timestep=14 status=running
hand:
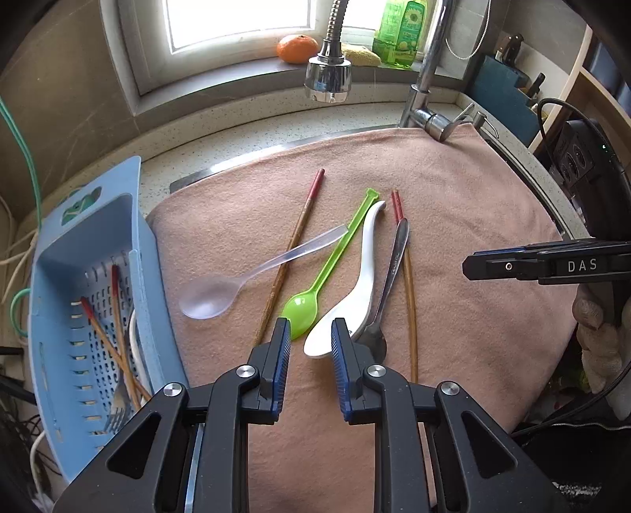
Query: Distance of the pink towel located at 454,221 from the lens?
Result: 23.7 cm
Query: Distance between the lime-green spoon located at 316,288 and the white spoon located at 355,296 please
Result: 3.2 cm
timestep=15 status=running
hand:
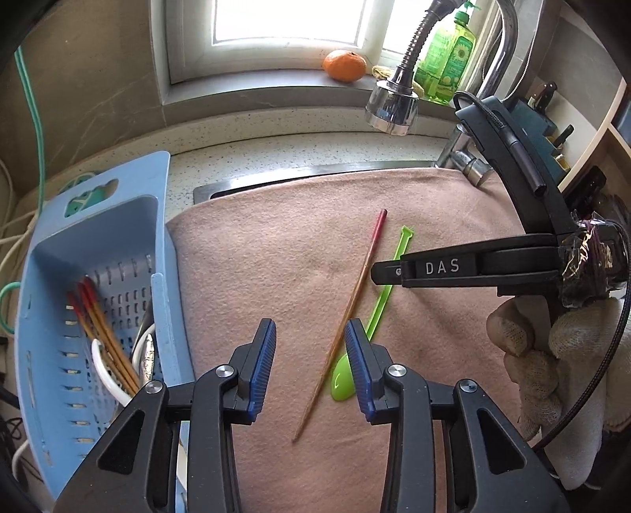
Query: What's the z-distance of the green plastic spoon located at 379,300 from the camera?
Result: 19.1 cm
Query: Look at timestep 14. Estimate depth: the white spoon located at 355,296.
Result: 18.6 cm
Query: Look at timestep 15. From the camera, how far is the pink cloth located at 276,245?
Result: 20.3 cm
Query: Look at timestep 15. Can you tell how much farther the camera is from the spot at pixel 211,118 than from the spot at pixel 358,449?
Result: 16.0 cm
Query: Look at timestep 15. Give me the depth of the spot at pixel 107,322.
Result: 15.6 cm
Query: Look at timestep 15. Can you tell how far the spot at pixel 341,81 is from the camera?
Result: 33.5 cm
